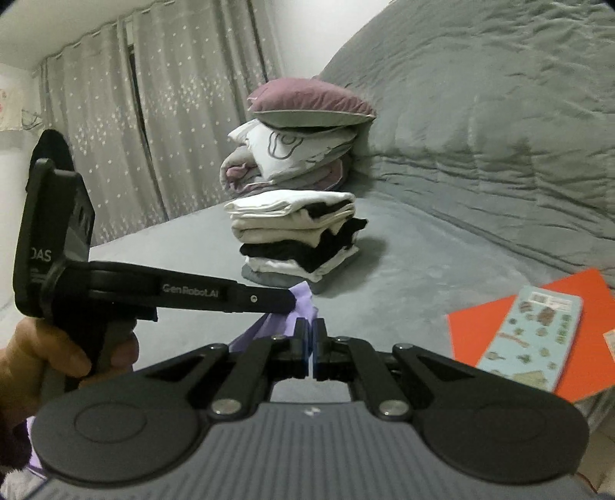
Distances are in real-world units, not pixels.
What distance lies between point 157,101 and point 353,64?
2076 mm

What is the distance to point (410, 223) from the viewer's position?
61.4cm

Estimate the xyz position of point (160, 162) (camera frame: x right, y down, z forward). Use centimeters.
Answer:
(-139.0, -86.0, 231.9)

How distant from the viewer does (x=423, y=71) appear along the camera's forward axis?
0.568 metres

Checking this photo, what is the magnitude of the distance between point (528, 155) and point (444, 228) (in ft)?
0.777

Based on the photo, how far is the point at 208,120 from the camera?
230.9cm

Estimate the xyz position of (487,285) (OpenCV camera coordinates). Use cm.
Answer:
(24.9, 4.3, 35.1)

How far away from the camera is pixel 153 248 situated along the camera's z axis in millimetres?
1035

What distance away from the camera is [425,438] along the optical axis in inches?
1.78

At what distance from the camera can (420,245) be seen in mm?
521

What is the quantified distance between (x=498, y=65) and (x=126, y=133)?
2.855m

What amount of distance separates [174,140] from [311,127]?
1.923m

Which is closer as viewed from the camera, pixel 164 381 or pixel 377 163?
pixel 164 381

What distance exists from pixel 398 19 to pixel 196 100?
7.207 ft

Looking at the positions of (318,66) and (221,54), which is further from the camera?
(221,54)

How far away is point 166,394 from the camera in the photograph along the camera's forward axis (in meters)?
0.056

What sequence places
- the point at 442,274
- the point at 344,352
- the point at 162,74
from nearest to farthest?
the point at 344,352, the point at 442,274, the point at 162,74

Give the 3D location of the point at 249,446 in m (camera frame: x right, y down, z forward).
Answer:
(-0.012, 0.036, 0.045)

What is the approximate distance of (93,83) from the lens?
5.975ft

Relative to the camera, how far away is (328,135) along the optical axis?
96.6cm

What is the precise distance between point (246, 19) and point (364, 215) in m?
2.568

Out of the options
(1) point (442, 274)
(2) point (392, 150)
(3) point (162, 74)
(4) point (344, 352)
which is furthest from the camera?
(3) point (162, 74)

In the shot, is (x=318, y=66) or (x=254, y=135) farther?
(x=318, y=66)
